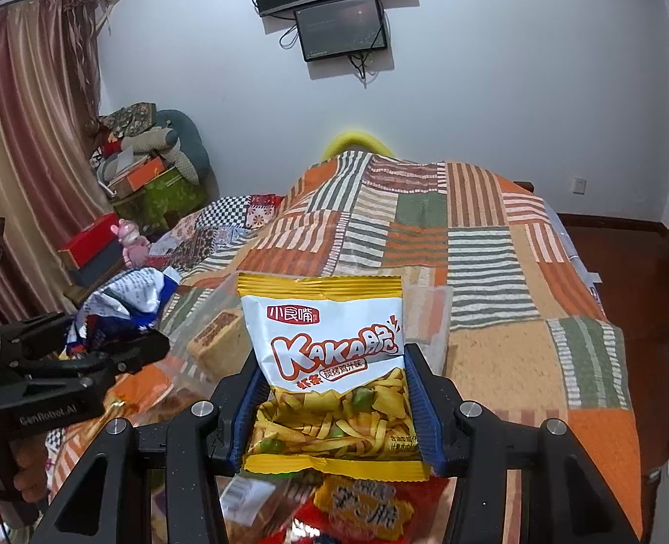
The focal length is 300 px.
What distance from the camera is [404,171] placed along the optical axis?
698 millimetres

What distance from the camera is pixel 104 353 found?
127 millimetres

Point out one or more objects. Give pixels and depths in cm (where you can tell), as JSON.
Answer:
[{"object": "bed you get striped curtains", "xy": [14, 149]}, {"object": "smaller screen", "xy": [341, 27], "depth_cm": 102.5}, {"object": "big bed", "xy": [465, 266], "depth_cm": 46.1}]

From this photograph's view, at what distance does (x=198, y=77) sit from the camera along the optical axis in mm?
1345

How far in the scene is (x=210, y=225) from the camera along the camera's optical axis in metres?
1.068

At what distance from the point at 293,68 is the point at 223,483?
5.264 feet

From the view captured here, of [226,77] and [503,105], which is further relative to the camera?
[226,77]

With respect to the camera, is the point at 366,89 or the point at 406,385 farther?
the point at 366,89

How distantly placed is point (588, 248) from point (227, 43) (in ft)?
7.232

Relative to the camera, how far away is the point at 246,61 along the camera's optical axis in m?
1.262

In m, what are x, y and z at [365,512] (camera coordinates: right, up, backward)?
(0.020, -0.151, -0.145)

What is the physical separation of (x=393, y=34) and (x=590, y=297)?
4.450 ft

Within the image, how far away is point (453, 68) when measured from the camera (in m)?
1.091

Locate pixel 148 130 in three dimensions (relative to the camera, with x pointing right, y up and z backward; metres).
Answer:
(-1.122, 0.864, -1.434)

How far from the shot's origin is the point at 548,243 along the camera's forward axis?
0.445 meters

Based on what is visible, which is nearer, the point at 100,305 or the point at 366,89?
the point at 100,305

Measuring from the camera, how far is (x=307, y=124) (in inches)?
56.78

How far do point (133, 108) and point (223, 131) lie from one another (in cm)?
72.4
